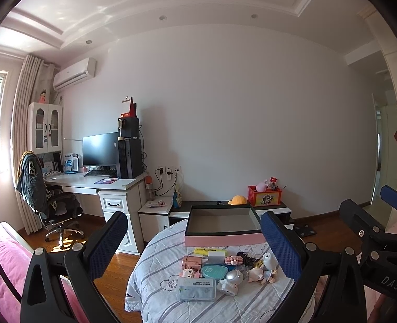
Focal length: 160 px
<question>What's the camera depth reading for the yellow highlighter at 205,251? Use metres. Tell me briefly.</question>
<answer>The camera is 0.45 m from the yellow highlighter at 205,251.</answer>
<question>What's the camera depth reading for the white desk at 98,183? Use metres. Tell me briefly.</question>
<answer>The camera is 1.22 m from the white desk at 98,183.</answer>
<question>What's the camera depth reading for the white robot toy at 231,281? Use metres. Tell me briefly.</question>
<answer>The camera is 0.29 m from the white robot toy at 231,281.</answer>
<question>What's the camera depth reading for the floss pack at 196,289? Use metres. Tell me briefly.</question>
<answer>The camera is 0.28 m from the floss pack at 196,289.</answer>
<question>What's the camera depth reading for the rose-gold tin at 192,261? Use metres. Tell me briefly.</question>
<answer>The camera is 0.37 m from the rose-gold tin at 192,261.</answer>
